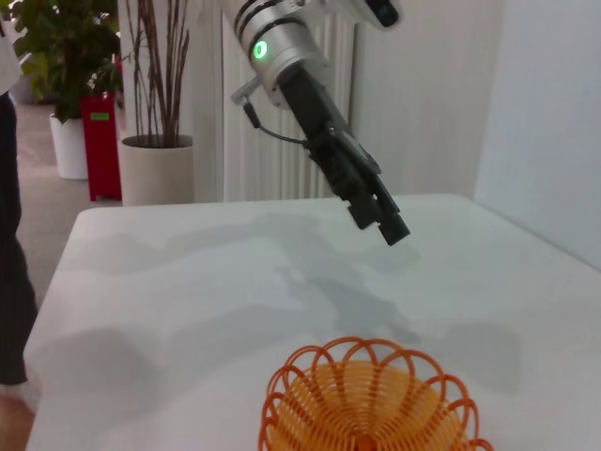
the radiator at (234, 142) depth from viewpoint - 1.66 m.
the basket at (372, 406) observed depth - 0.39 m.
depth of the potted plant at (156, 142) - 2.39 m.
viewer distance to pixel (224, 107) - 1.64 m.
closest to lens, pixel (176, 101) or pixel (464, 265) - Pixel (464, 265).
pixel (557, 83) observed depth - 0.73 m.
